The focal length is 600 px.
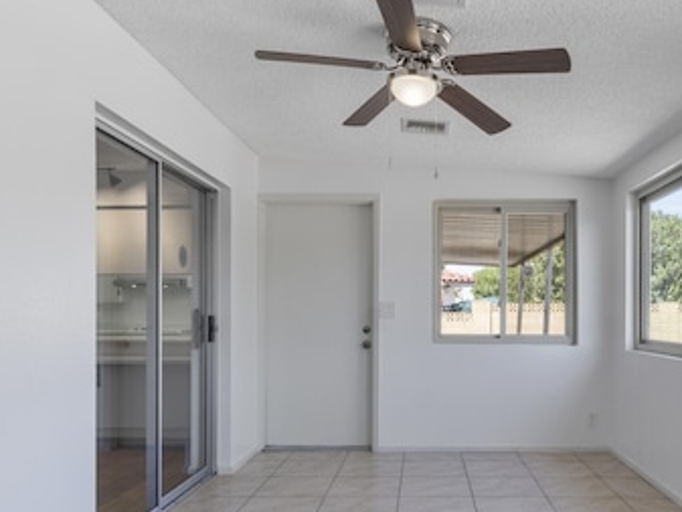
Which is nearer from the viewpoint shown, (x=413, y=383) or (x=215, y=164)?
(x=215, y=164)

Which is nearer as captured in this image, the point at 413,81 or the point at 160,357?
the point at 413,81

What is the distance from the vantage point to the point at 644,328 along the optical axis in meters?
4.31

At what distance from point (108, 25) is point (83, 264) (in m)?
1.00

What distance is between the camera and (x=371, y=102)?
8.82 feet

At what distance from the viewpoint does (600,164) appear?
448cm

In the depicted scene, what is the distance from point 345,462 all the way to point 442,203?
2.24m

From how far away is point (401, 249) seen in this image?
496cm

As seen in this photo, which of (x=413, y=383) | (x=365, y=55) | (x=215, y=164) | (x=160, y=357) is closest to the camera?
(x=365, y=55)

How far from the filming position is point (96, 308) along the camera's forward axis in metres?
2.62

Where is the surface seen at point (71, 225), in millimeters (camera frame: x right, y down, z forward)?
(-995, -102, 2461)

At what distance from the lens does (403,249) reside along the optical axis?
195 inches

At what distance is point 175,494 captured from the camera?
367cm

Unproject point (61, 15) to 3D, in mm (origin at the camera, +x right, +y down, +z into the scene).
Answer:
(-986, -857, 2430)

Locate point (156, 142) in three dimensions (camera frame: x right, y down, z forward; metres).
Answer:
(-0.90, -0.55, 3.24)

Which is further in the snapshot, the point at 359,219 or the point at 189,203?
the point at 359,219

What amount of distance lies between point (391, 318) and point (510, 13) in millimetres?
2935

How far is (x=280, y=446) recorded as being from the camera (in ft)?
16.8

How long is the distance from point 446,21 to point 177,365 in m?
2.51

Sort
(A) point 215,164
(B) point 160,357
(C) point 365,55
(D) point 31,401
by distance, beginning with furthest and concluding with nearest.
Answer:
1. (A) point 215,164
2. (B) point 160,357
3. (C) point 365,55
4. (D) point 31,401

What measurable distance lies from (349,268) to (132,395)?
93.3 inches

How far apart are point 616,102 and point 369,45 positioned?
1468 mm

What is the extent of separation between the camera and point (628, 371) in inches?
169
